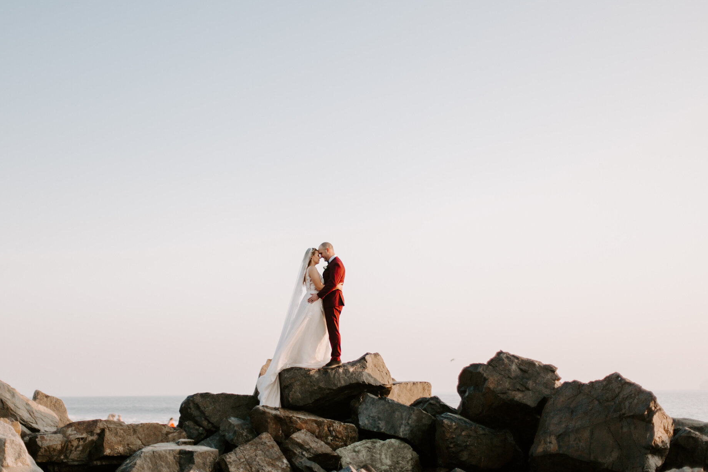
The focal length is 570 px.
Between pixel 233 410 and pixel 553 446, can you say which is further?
pixel 233 410

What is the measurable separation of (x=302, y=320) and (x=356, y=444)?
9.17ft

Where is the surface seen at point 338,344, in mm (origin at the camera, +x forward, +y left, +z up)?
(11583, 322, -2218)

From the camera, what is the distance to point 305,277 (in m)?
11.9

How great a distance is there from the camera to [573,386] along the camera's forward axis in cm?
923

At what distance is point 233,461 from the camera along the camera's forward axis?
9067 millimetres

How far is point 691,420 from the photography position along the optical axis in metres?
11.3

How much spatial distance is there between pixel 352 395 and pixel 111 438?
4.40m

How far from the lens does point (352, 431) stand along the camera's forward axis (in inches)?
408

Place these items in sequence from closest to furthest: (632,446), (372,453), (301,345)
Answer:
(632,446)
(372,453)
(301,345)

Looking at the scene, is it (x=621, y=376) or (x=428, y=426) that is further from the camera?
(x=428, y=426)

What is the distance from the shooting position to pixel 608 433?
8.29m

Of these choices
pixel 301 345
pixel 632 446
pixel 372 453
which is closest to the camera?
pixel 632 446

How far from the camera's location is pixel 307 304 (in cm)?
1178

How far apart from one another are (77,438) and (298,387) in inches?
155

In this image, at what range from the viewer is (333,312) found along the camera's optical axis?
1170cm

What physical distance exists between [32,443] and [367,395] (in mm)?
5894

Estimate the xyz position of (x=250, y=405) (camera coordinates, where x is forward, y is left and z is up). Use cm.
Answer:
(1167, 212, -348)

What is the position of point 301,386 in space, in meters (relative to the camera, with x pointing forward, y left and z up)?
(10.86, 1.01, -2.87)

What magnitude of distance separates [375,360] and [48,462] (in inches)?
240

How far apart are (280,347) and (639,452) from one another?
21.3ft

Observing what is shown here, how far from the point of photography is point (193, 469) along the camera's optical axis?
27.2ft

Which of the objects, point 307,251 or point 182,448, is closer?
point 182,448
